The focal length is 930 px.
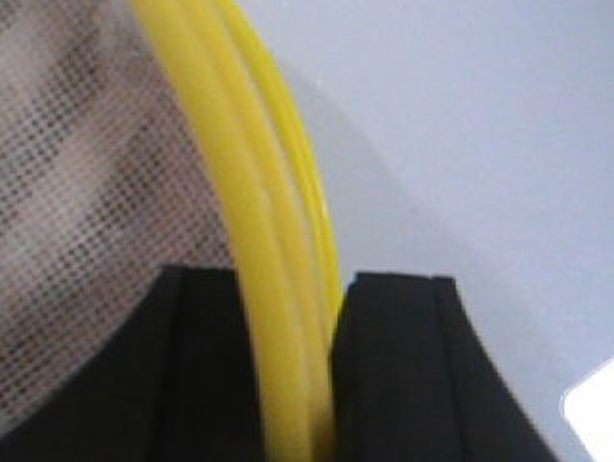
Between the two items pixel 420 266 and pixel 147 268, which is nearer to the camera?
pixel 147 268

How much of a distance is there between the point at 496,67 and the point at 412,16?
0.03 metres

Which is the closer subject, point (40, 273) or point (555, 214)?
point (40, 273)

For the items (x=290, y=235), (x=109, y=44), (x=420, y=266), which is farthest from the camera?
(x=420, y=266)

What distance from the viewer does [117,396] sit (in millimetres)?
86

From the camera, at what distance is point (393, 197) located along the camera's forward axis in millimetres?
231

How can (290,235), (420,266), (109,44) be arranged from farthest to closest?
1. (420,266)
2. (109,44)
3. (290,235)

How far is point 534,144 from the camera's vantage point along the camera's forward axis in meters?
0.23

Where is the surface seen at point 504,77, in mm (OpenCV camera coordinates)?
(50, -39, 235)

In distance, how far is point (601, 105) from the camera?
0.771 ft

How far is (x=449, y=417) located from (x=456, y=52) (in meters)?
0.16

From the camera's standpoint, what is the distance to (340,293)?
0.740ft

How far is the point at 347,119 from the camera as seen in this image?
0.762 ft

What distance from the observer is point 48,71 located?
0.15 m

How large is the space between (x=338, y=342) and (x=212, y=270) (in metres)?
0.02

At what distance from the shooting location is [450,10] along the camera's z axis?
236 mm

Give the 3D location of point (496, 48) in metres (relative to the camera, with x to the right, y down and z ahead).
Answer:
(0.048, -0.046, 0.235)

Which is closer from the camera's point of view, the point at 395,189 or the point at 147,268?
the point at 147,268

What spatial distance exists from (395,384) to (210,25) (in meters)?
0.04

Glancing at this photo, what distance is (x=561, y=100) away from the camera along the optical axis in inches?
9.24

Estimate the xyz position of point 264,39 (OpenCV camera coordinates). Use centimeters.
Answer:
(-1.1, -4.9, 23.3)

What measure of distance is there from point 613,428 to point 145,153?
138mm
